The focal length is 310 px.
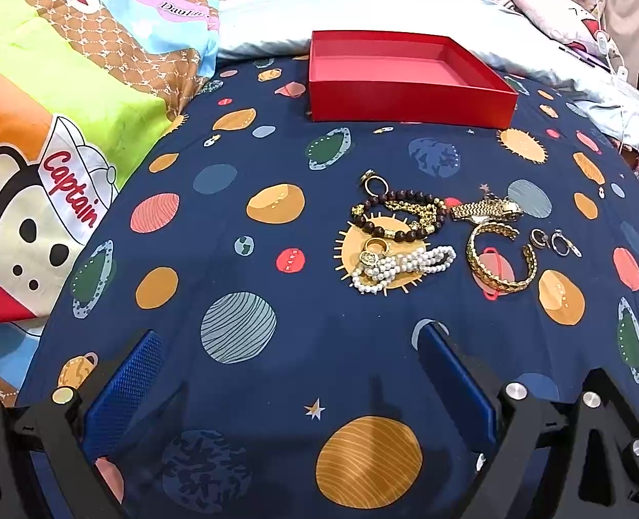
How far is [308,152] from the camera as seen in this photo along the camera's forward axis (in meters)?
0.280

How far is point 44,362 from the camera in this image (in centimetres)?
15.7

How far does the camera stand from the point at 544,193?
24.5cm

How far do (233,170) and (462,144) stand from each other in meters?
0.231

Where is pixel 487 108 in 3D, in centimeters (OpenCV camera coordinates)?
(19.3, -16.2, 28.5)

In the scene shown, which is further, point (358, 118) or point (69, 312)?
point (358, 118)

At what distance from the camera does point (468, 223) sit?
0.747ft

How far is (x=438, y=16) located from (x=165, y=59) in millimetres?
680

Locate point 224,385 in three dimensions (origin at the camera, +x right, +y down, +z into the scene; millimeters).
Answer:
(-51, 72, 160)

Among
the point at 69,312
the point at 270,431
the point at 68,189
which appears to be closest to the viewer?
the point at 270,431

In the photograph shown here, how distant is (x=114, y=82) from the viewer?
274 mm

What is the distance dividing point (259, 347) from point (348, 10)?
0.730 m

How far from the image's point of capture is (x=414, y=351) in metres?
0.172

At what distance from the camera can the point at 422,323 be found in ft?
0.595

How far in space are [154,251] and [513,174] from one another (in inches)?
13.08

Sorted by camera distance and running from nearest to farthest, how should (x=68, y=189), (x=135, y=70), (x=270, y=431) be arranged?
(x=270, y=431), (x=68, y=189), (x=135, y=70)

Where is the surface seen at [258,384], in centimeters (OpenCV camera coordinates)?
(-3.2, 7.0, 16.2)

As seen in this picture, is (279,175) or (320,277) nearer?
(320,277)

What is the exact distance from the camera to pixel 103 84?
0.255 meters

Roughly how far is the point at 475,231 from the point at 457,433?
5.53 inches

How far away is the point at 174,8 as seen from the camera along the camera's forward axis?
441 mm

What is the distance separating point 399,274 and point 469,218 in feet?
0.264

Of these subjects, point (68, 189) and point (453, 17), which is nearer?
point (68, 189)
